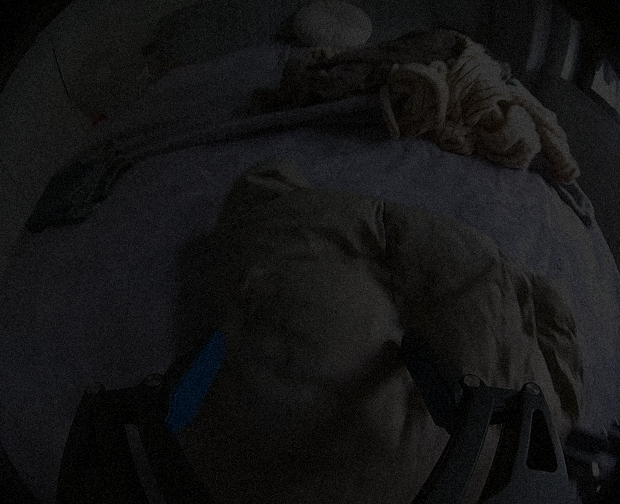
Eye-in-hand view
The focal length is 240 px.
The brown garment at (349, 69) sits 29 cm from the camera.
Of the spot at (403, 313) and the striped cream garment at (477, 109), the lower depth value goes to the spot at (403, 313).
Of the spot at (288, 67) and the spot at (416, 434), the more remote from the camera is the spot at (288, 67).
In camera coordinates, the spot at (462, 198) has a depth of 30 cm.
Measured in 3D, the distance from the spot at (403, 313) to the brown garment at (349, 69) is 38 cm.
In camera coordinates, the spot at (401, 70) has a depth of 28 cm.
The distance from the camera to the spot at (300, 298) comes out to 12 cm.
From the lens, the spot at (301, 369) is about 10 cm away.
